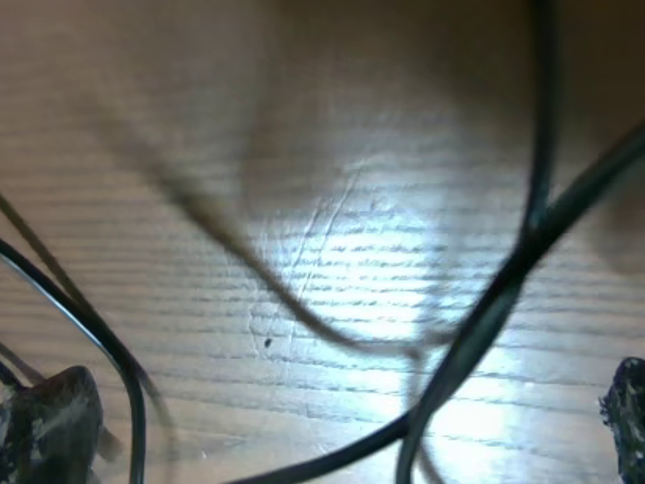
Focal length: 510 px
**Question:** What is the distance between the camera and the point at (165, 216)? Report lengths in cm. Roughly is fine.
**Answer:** around 14 centimetres

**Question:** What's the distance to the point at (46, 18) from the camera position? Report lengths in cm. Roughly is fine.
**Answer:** around 12 centimetres

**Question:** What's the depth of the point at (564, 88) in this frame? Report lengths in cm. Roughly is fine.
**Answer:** around 10 centimetres

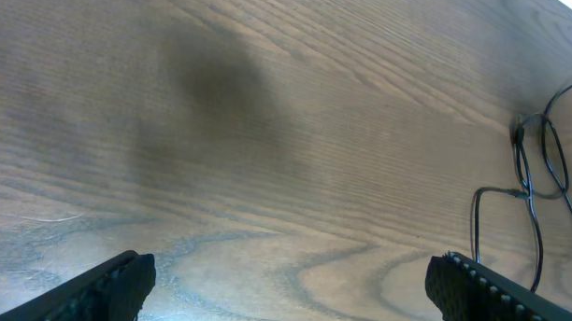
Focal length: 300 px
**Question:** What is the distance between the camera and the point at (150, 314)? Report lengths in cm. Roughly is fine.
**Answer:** around 23 centimetres

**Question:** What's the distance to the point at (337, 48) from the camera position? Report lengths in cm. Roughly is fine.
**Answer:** around 35 centimetres

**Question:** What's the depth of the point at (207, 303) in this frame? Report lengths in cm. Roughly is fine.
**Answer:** around 25 centimetres

